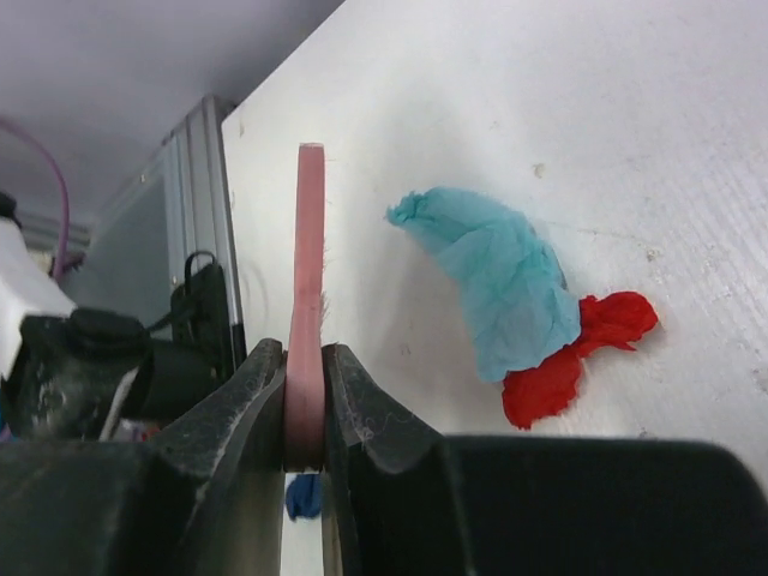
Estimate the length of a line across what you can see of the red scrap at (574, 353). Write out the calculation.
Real span: about 8.0 cm
Opposite edges: (505, 413), (642, 295)
Span in the image = sqrt((642 - 505)^2 + (413 - 295)^2) = 181 px
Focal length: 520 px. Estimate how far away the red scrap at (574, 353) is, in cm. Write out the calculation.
Distance from the camera = focal length * real span / span in the image = 520 * 8.0 / 181 = 23.0 cm
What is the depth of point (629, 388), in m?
0.22
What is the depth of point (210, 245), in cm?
46.6
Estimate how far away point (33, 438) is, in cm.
31.1
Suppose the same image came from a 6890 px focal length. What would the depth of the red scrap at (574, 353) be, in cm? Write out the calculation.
Distance from the camera = focal length * real span / span in the image = 6890 * 8.0 / 181 = 304.5 cm
